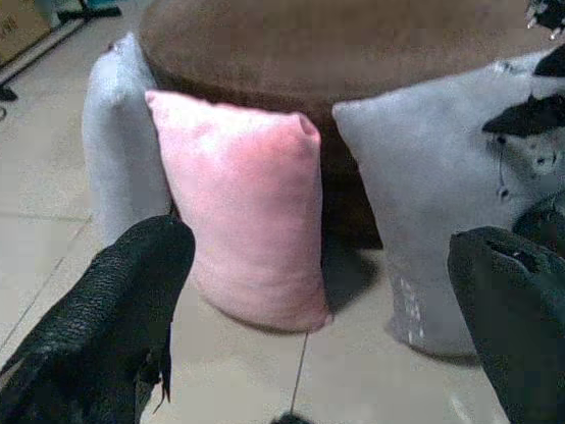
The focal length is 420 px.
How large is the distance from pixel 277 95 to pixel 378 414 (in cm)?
43.1

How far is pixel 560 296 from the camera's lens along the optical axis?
2.66 inches

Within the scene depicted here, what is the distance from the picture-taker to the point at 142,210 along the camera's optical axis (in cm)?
69.2

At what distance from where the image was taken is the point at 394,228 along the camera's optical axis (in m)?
0.470

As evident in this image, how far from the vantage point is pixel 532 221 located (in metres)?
0.384

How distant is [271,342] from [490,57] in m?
0.484

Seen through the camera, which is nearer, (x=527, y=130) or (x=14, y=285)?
(x=527, y=130)

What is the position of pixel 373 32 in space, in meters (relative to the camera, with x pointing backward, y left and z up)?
(-0.457, -0.101, 0.200)

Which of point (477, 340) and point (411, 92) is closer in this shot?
point (477, 340)

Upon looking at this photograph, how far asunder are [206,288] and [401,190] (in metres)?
0.349

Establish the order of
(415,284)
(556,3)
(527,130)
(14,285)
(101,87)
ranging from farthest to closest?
(14,285) > (101,87) > (415,284) > (527,130) > (556,3)

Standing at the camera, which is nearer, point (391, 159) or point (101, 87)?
point (391, 159)

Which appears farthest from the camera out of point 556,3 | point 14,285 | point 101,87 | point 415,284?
point 14,285

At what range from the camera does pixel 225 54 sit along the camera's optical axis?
0.519m

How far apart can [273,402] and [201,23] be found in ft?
1.755

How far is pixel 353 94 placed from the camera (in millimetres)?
454

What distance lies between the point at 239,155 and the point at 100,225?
39.4 centimetres

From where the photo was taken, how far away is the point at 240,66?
507mm

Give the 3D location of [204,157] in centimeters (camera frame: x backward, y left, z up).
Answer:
(-50.2, 9.5, 6.6)

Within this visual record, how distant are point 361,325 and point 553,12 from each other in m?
0.482

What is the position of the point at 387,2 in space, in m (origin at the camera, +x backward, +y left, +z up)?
(-0.477, -0.121, 0.244)

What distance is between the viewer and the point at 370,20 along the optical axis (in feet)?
1.527

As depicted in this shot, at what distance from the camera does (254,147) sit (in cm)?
45.8
